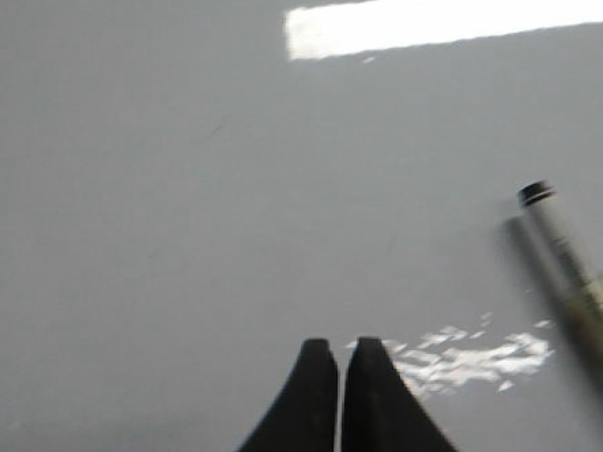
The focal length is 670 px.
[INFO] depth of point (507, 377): 30cm
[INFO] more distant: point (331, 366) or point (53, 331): Point (53, 331)
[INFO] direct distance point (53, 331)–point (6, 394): 3cm
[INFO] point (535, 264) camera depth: 31cm
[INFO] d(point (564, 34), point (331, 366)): 30cm
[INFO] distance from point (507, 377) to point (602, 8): 20cm
